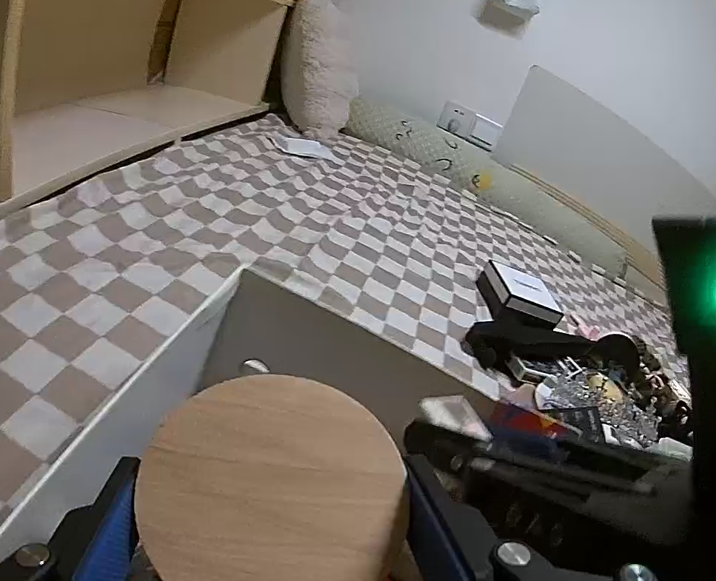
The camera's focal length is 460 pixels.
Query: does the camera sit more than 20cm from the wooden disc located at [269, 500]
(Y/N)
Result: N
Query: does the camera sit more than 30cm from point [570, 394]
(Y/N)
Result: Y
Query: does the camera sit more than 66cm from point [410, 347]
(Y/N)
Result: N
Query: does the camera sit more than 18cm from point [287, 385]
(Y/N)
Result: N
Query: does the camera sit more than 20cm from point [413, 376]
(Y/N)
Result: Y
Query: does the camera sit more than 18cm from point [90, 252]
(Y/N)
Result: Y
